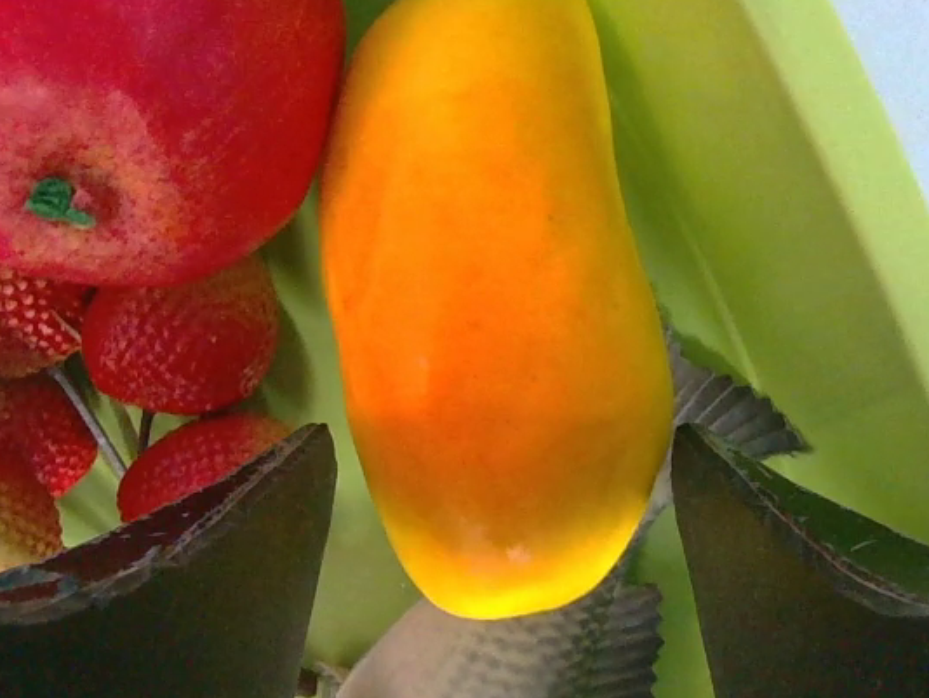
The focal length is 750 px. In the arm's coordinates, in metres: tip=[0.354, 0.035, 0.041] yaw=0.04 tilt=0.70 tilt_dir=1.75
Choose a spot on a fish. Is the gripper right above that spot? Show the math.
Fish: at (517, 693)
Spot straight below the gripper: (502, 442)
Offset right in the picture ≈ 0.003 m
Offset up in the picture ≈ -0.058 m
Picture right, in the arm's axes = (cos(yaw), sin(yaw)) = (cos(0.04), sin(0.04)) = (0.999, 0.040)
Picture up, in the arm's axes = (-sin(yaw), cos(yaw)) = (-0.040, 0.999)
Move = offset right × picture right + offset up × picture up = 0.003 × (0.999, 0.040) + (-0.058) × (-0.040, 0.999) = (0.005, -0.058) m
Target = tip + move = (0.354, 0.035) + (0.005, -0.058) = (0.359, -0.023) m
Length of the move = √(0.005² + (-0.058)²) = 0.058 m
Lined up (within 0.02 m)? 0.058 ≥ 0.02, so no
